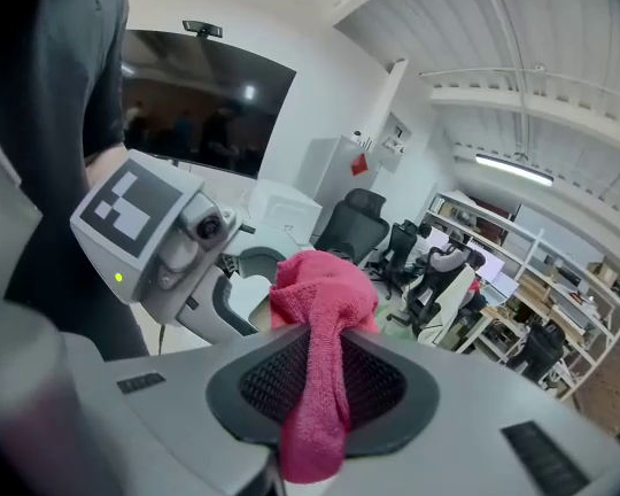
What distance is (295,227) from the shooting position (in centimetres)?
92.9

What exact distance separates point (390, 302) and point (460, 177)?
303.4 centimetres

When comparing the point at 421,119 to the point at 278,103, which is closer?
the point at 278,103

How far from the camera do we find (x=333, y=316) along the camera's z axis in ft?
0.325

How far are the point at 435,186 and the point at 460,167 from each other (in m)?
0.889

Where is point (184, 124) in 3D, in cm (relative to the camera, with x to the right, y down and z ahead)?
(-69.1, -64.5, 69.9)

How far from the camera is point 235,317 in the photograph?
0.121 metres

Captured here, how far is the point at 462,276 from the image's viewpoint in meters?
1.071

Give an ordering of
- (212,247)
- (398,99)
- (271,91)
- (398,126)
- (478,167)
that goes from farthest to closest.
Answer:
(478,167)
(398,126)
(398,99)
(271,91)
(212,247)

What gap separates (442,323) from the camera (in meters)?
1.152

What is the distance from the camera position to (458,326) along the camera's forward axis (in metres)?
1.955

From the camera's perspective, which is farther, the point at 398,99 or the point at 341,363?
the point at 398,99

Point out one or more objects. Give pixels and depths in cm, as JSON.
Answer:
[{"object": "cloth", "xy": [322, 327], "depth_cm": 9.7}]

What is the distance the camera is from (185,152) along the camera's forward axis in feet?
2.558

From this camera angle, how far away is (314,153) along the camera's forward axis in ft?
4.853

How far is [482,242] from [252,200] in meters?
3.037

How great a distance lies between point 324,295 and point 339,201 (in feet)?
4.485

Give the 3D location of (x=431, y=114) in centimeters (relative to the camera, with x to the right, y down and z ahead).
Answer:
(160.1, -181.5, 162.4)
